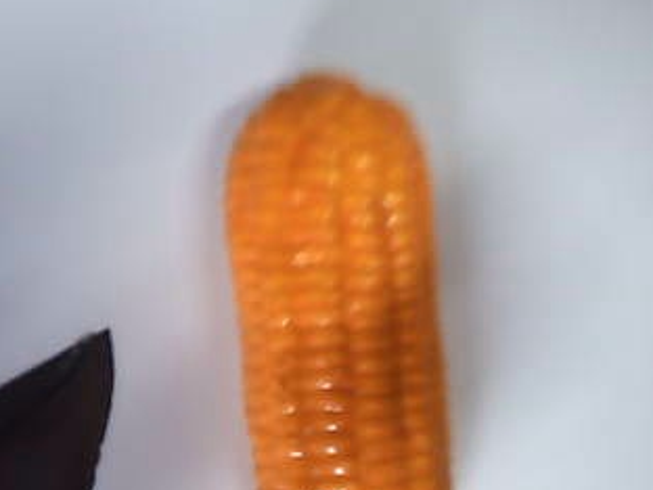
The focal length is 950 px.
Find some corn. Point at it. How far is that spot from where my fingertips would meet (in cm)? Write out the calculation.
Where the fingertips would meet: pixel (398, 360), depth ≈ 13.3 cm
Corn: pixel (338, 359), depth ≈ 19.6 cm
Forward = object depth − fingertip depth = 19.6 − 13.3 = 6.3 cm
Right of the fingertips ≈ -1.3 cm
Down from the fingertips ≈ 1.2 cm
Straight-line distance = √(forward² + right² + down²) = √(6.3² + (-1.3)² + 1.2²) = 6.5 cm
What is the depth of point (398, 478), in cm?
19.4
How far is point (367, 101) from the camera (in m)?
0.22
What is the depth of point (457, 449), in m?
0.24
